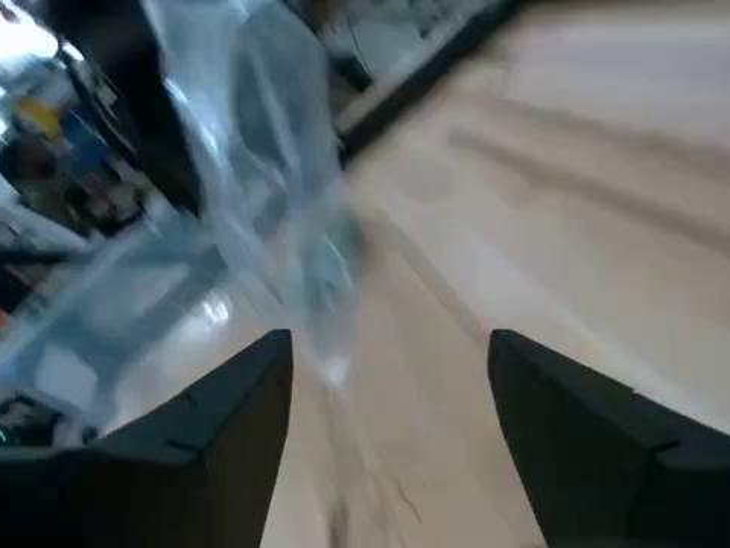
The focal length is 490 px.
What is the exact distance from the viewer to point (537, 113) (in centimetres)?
43.1

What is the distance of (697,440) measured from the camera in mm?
62

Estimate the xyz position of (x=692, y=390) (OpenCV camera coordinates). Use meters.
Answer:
(0.134, 0.048, 0.205)

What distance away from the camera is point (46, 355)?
1.635 feet

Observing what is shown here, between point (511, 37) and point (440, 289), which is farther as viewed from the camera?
point (511, 37)

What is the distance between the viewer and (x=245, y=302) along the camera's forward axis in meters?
0.562

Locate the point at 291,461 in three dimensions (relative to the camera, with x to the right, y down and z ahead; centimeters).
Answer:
(-5.0, 12.6, 33.2)

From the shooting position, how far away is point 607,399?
7.3cm

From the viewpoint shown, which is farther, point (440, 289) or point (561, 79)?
point (561, 79)

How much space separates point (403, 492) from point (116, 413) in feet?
1.478

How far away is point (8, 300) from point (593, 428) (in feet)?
2.359

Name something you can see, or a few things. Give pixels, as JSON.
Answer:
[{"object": "bag", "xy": [262, 181]}]

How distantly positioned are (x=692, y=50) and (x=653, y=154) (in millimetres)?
108

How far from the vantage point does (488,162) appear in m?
0.428

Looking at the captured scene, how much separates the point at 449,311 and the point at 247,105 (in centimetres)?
19.4

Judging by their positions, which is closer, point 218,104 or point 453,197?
point 218,104

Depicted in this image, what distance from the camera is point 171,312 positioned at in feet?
2.152

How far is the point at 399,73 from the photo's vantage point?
2.338 ft
